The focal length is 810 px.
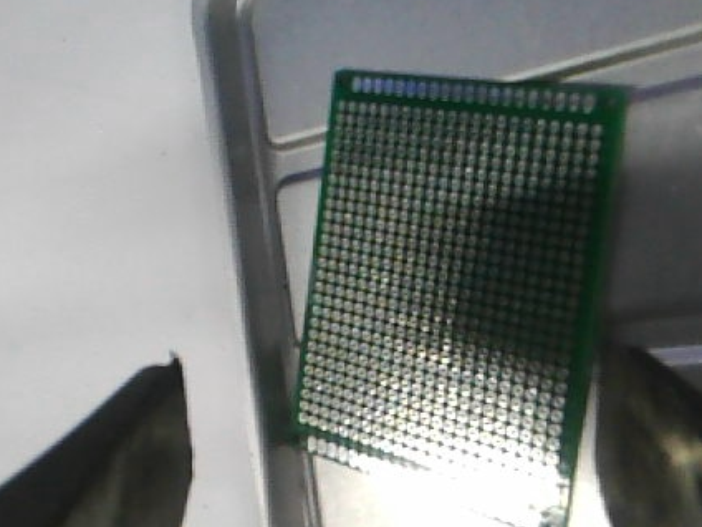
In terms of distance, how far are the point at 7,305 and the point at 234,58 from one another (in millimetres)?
103

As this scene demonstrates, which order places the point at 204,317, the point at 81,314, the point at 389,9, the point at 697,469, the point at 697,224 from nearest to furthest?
1. the point at 697,469
2. the point at 697,224
3. the point at 389,9
4. the point at 204,317
5. the point at 81,314

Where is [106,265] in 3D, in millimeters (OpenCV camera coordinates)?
(-62, 0, 210)

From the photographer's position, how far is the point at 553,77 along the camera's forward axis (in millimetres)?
145

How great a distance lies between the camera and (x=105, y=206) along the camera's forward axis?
0.689 ft

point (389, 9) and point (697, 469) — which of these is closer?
point (697, 469)

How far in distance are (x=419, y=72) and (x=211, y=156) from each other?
58 mm

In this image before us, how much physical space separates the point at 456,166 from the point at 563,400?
4.7 cm

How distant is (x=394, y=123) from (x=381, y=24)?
0.021 m

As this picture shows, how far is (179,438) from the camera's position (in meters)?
0.116

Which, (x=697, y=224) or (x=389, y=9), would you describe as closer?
(x=697, y=224)

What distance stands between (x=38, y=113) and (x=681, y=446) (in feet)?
0.618

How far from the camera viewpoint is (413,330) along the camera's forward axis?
6.34 inches

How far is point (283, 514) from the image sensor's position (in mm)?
176

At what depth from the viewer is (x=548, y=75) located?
14.5cm

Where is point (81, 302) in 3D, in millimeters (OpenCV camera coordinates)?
(-69, 10, 216)

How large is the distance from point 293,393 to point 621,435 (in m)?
0.084

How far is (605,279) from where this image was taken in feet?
0.466

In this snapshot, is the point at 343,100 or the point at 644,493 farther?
the point at 343,100

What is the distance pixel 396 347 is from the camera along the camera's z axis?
16.3 centimetres

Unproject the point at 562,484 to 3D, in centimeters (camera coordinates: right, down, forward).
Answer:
(3.7, 3.9, 14.8)

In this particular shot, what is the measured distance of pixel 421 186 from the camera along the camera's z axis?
15.8cm

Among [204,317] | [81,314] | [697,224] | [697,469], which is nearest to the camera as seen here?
[697,469]
